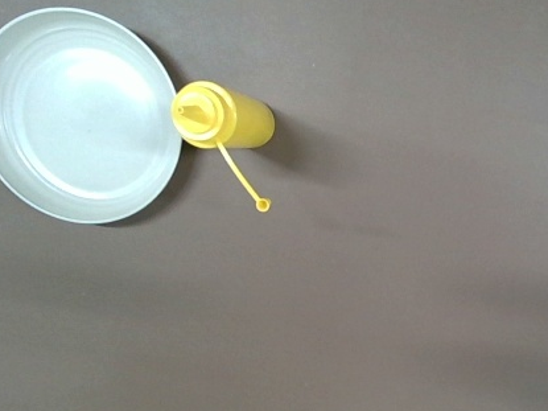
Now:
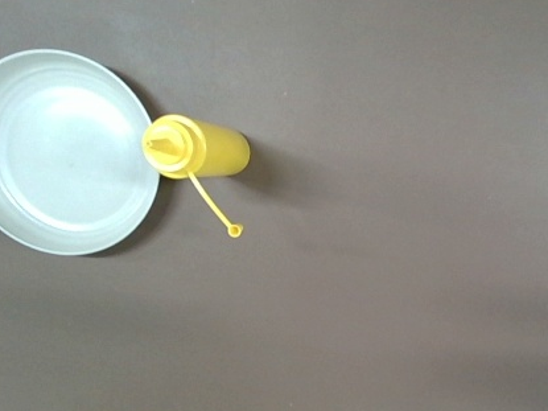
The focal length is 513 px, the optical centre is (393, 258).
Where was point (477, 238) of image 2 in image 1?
[503, 223]
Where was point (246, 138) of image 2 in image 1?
[271, 109]
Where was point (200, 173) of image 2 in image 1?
[228, 144]
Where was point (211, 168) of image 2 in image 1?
[239, 139]
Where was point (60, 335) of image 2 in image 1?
[73, 304]
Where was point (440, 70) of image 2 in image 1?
[475, 47]
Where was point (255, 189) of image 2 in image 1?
[278, 163]
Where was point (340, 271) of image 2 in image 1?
[361, 251]
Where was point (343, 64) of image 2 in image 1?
[375, 36]
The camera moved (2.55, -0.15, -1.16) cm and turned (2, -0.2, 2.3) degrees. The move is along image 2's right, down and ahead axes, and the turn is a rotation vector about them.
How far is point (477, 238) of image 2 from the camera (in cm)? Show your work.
Match in image 1: (503, 223)
Lens distortion: small
Without the rotation = (503, 223) rotated by (-2, 0.2, -2.3) degrees = (504, 237)
Shift in x = 504 - 477 = 27 px
Pixels from centre = 504 - 393 = 111 px
Depth = (focal length × move right - pixels from centre × move ahead) / shift = (513 × 2.55 - 111 × (-1.16)) / 27 = (1308.15 - (-128.76)) / 27 = 1436.91 / 27 = 53.2 cm
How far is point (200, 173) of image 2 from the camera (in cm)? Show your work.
Match in image 1: (228, 144)
Lens distortion: small
Without the rotation = (228, 144) rotated by (-2, 0.2, -2.3) degrees = (227, 169)
Shift in x = 227 - 200 = 27 px
Pixels from centre = 227 - 393 = -166 px
Depth = (focal length × move right - pixels from centre × move ahead) / shift = (513 × 2.55 - (-166) × (-1.16)) / 27 = (1308.15 - 192.56) / 27 = 1115.59 / 27 = 41.3 cm
